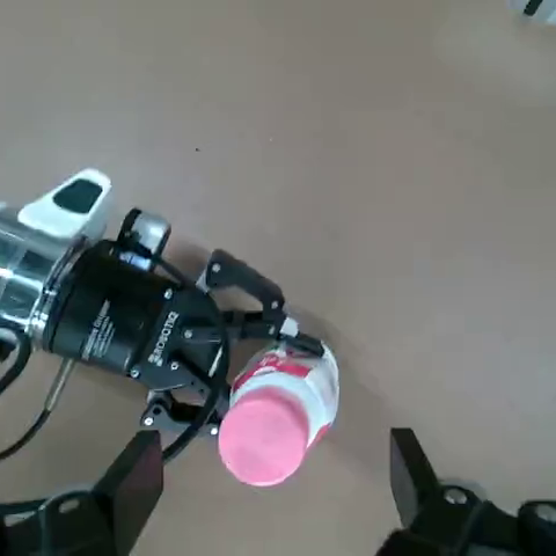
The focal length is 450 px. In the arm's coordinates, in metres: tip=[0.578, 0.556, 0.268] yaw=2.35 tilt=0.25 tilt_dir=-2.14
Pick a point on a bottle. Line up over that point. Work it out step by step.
Bottle: at (283, 410)
Spot straight below the gripper: (296, 404)
Error right in the image: about -0.006 m
Error up in the image: about -0.002 m
Image right, in the arm's axes = (cos(yaw), sin(yaw)) = (cos(2.35), sin(2.35)) = (-0.703, 0.711)
Image up, in the arm's axes = (-sin(yaw), cos(yaw)) = (-0.711, -0.703)
Move = error right * image right + error up * image up = -0.006 * (-0.703, 0.711) + (-0.002) * (-0.711, -0.703) = (0.006, -0.003) m
Goal = tip + move = (0.578, 0.556) + (0.006, -0.003) = (0.584, 0.553) m
Distance to move = sqrt(0.006^2 + (-0.003)^2) = 0.007 m
Lined up to begin with (within 0.02 m)? 0.007 < 0.02, so yes
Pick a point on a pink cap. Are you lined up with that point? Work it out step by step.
Pink cap: at (264, 429)
Spot straight below the gripper: (296, 404)
Error right in the image: about -0.016 m
Error up in the image: about -0.011 m
Image right, in the arm's axes = (cos(yaw), sin(yaw)) = (cos(2.35), sin(2.35)) = (-0.703, 0.711)
Image up, in the arm's axes = (-sin(yaw), cos(yaw)) = (-0.711, -0.703)
Move = error right * image right + error up * image up = -0.016 * (-0.703, 0.711) + (-0.011) * (-0.711, -0.703) = (0.019, -0.004) m
Goal = tip + move = (0.578, 0.556) + (0.019, -0.004) = (0.597, 0.552) m
Distance to move = sqrt(0.019^2 + (-0.004)^2) = 0.019 m
Lined up (within 0.02 m)? 0.019 < 0.02, so yes
